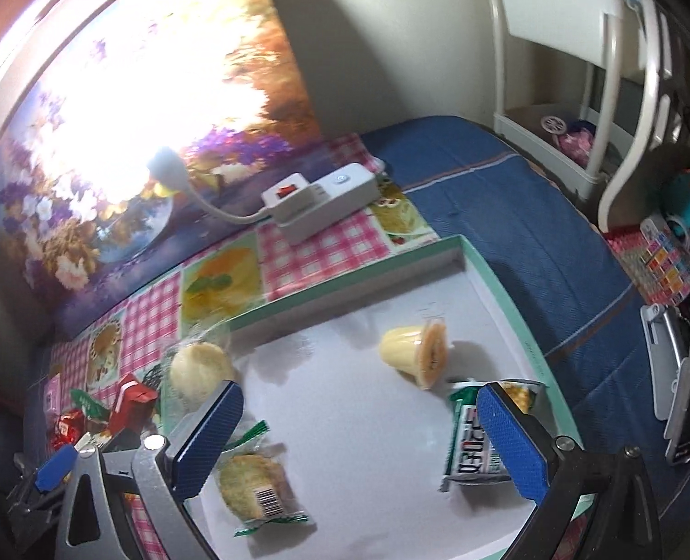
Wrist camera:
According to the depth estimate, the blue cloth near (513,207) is 256 mm from the camera.
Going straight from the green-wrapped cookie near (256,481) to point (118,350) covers 297 mm.
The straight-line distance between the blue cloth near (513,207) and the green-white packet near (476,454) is 246 mm.
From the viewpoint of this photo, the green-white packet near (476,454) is 126 mm away.
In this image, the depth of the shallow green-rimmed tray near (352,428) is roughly 179 mm.
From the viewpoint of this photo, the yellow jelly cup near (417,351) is 162 mm away.
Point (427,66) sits 334 mm from the camera.
